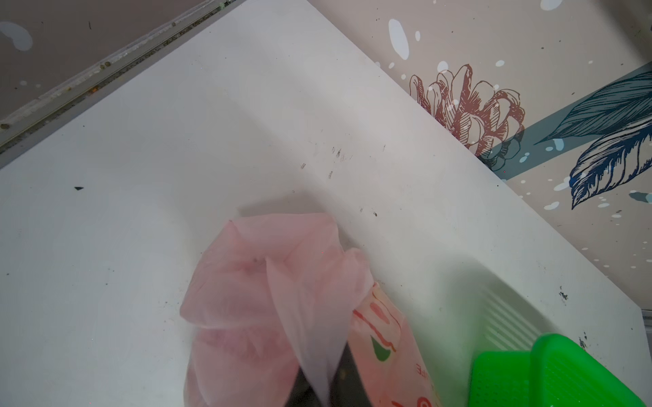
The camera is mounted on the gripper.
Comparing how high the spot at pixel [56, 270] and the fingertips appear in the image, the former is higher.
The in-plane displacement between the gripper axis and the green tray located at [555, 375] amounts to 302 millimeters to the right and 239 millimeters down.
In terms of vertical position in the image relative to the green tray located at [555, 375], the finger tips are further up.
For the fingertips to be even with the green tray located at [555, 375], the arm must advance 106 millimeters.
